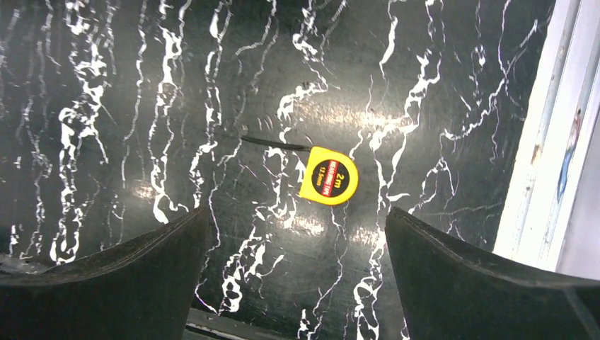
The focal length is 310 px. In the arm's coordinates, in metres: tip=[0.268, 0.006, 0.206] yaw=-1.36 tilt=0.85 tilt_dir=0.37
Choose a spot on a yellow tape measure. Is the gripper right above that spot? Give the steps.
Yellow tape measure: pixel (329, 175)
Going straight down, the gripper lands at: (325, 185)
Error right in the image ~ 0.004 m
Error up in the image ~ 0.010 m
Image right, in the arm's axes = (cos(yaw), sin(yaw)) = (cos(-1.36), sin(-1.36)) = (0.209, -0.978)
Image up, in the arm's axes = (-sin(yaw), cos(yaw)) = (0.978, 0.209)
Move = error right * image right + error up * image up = 0.004 * (0.209, -0.978) + 0.010 * (0.978, 0.209) = (0.011, -0.002) m
Target = tip + move = (0.268, 0.006) + (0.011, -0.002) = (0.279, 0.004) m
Length of the move = sqrt(0.011**2 + (-0.002)**2) = 0.011 m
Lined up (within 0.02 m)? 0.011 < 0.02, so yes
